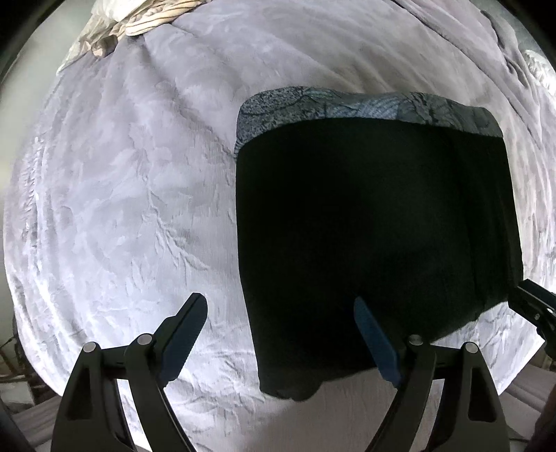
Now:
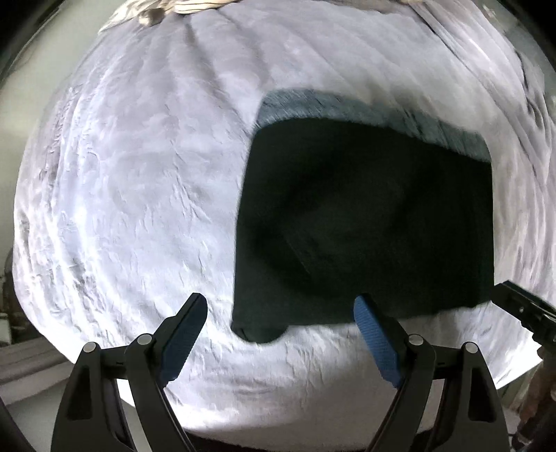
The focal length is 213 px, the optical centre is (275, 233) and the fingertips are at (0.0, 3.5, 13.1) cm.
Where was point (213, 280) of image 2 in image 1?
[227, 334]
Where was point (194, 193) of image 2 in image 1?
[181, 237]
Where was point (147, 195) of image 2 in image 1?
[130, 249]
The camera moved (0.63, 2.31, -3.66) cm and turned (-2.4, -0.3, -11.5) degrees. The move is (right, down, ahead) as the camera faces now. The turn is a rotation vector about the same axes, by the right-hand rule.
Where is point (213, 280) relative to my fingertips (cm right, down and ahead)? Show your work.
Same point in image 1: (227, 334)
Lens distortion: too large to triangulate
Depth by eye ≈ 20.1 cm
Right of the camera ≈ -6.0 cm
Down from the camera ≈ 4.6 cm
Offset = (right, down, depth) - fingertips = (-6.0, 4.6, 20.1) - (0.0, 3.5, 13.1) = (-6.0, 1.1, 7.0) cm
Would the fingertips close on that exact spot? no
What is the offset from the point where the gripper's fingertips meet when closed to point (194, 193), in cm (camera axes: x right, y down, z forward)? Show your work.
Same point in image 1: (181, 237)
Lens distortion: too large to triangulate
Depth by eye ≈ 21.0 cm
Right of the camera ≈ -8.5 cm
Down from the camera ≈ -4.3 cm
Offset = (right, down, depth) - fingertips = (-8.5, -4.3, 21.0) - (0.0, 3.5, 13.1) = (-8.5, -7.8, 7.9) cm
Would the fingertips close on that exact spot? no
